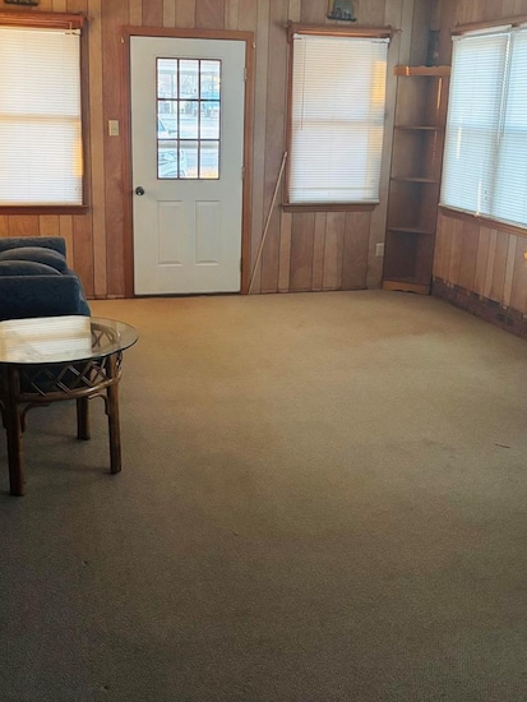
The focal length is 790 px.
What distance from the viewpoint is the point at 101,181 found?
5884mm

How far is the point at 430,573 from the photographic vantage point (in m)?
2.65

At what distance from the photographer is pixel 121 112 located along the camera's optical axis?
577 centimetres

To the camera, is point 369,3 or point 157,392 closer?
point 157,392

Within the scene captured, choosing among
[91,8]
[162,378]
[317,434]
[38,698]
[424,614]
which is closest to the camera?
[38,698]

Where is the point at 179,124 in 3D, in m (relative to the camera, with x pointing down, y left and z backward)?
(-1.71, 0.63, -5.90)

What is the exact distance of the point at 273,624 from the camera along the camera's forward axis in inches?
93.5

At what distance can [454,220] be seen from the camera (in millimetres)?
6161

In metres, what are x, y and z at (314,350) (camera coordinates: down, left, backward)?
(-0.01, -0.32, -5.00)

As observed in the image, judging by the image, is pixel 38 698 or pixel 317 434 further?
pixel 317 434

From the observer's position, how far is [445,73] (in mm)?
6062

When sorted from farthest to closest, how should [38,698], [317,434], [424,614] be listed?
[317,434] → [424,614] → [38,698]

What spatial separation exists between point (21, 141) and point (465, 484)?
4103 mm

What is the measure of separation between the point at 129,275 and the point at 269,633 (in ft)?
13.7

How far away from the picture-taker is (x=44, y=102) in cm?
564

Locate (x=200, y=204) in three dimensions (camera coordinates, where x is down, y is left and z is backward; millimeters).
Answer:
(-1135, 486, -6105)

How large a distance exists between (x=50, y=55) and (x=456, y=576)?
4.61m

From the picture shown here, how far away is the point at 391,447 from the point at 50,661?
1.88m

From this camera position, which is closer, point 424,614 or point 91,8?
point 424,614

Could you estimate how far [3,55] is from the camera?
548cm

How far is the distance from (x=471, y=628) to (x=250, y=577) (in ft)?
2.28

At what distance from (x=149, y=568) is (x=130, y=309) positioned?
3438 mm

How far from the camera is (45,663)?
2.17 meters
